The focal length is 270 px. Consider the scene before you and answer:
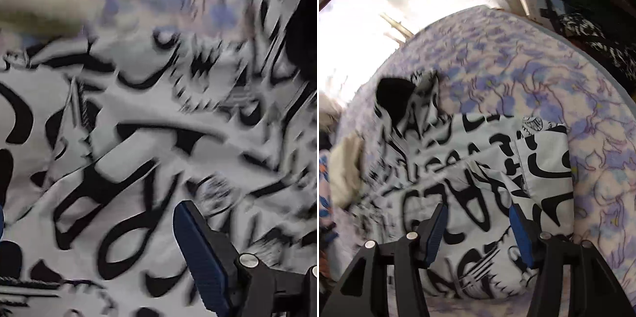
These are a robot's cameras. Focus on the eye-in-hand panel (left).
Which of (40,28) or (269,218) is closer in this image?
(40,28)

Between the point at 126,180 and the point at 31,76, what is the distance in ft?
0.38

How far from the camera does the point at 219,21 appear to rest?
30.5 cm

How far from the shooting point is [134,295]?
224 mm

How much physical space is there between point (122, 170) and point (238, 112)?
0.501 feet

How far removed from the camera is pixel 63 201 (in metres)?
0.20

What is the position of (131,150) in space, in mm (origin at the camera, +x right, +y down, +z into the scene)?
(-23, -7, 233)

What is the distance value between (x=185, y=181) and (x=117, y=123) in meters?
0.09

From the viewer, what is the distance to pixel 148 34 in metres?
0.24

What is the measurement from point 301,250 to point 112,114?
331 millimetres

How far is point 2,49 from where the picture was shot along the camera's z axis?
7.19 inches

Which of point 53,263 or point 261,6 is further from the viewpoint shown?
point 261,6

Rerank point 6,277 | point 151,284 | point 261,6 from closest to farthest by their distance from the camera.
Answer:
point 6,277
point 151,284
point 261,6

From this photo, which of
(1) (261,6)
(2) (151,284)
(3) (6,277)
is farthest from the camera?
(1) (261,6)

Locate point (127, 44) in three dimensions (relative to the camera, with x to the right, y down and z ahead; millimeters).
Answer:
(-24, -101, 226)

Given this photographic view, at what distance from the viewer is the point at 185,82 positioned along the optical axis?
10.50 inches

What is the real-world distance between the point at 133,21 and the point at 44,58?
0.11 m

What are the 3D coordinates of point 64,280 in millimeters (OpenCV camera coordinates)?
(-68, 99, 192)

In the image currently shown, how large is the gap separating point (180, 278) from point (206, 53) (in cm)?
22.5

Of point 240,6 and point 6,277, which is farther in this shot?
point 240,6

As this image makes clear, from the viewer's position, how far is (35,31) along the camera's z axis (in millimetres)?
187

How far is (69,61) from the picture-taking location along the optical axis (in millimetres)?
202

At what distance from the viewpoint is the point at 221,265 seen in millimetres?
78
